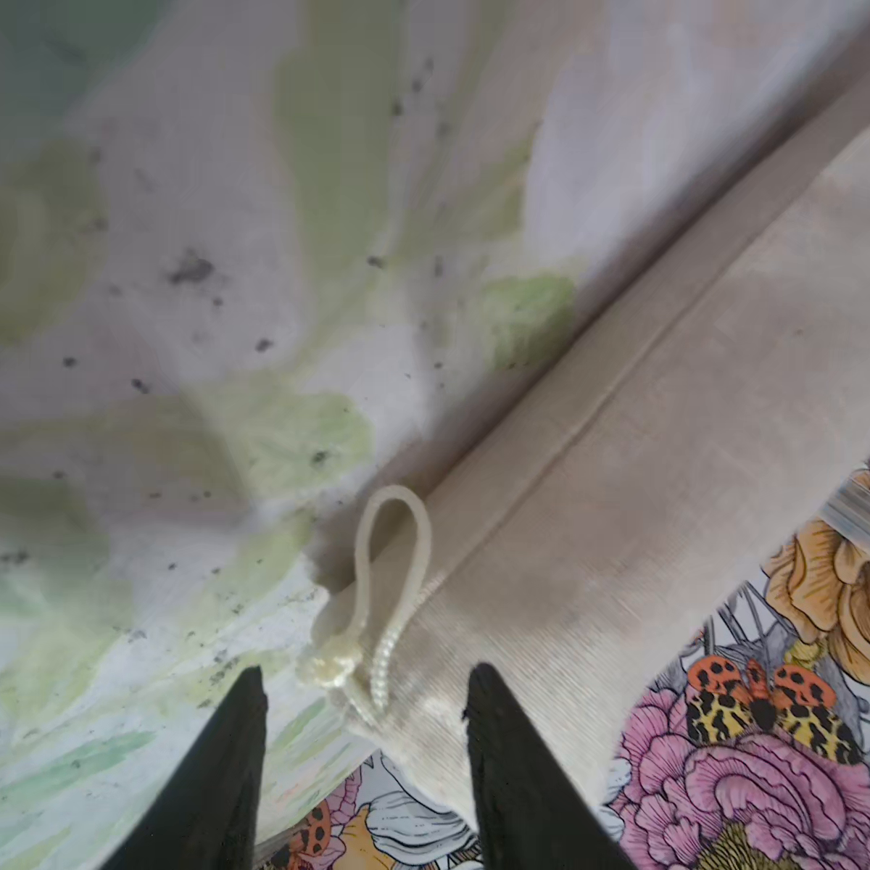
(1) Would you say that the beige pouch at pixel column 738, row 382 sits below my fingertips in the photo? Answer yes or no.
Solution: no
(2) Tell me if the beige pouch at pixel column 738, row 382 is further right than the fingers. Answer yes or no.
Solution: yes
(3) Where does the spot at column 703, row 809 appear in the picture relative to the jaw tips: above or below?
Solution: below
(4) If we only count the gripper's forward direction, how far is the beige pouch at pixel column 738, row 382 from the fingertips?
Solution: 5 centimetres
